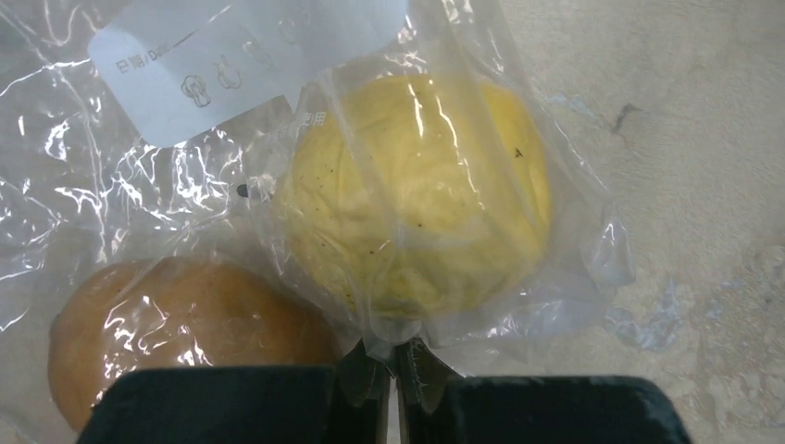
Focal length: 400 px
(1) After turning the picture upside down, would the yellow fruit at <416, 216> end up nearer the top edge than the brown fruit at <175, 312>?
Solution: no
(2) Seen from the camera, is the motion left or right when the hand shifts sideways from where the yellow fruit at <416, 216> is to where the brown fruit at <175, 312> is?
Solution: left
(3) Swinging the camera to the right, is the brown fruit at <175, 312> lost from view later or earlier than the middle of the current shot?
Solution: earlier
